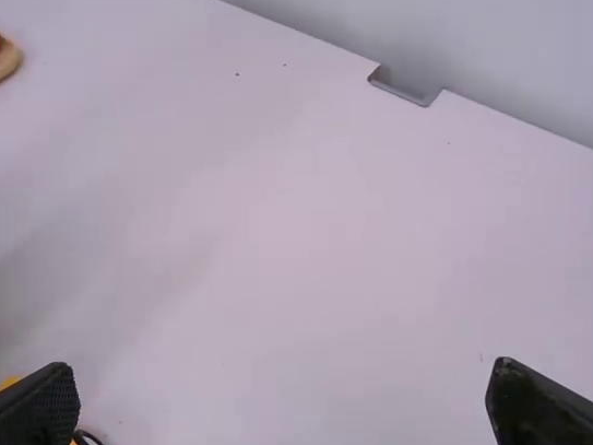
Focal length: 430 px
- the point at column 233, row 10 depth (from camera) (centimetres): 48.6
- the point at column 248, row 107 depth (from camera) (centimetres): 39.9
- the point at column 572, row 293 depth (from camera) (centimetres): 28.9
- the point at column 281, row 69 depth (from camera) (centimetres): 42.6
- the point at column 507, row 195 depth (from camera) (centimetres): 33.4
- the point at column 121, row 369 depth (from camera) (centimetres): 27.3
